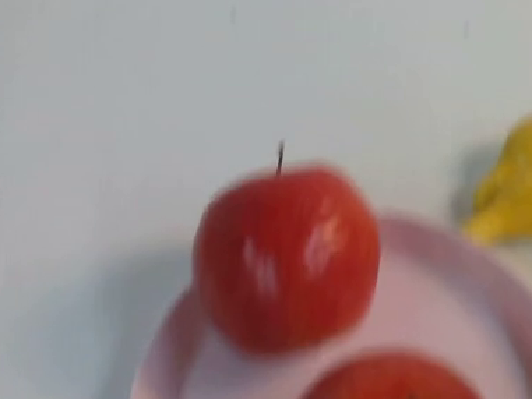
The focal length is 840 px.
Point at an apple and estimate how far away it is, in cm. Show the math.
Location: (288, 239)
Opposite edges: (210, 317), (365, 201)
Size in pixels = sqrt((365 - 210)^2 + (317 - 201)^2) = 194 px
Real size: about 7.8 cm
Distance from the camera = focal length * real size / size in pixels = 840 * 7.8 / 194 = 33.8 cm
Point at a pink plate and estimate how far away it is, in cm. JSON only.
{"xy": [448, 304], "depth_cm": 39.8}
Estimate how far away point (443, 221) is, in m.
0.436
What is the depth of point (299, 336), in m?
0.330
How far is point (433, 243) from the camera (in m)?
0.409
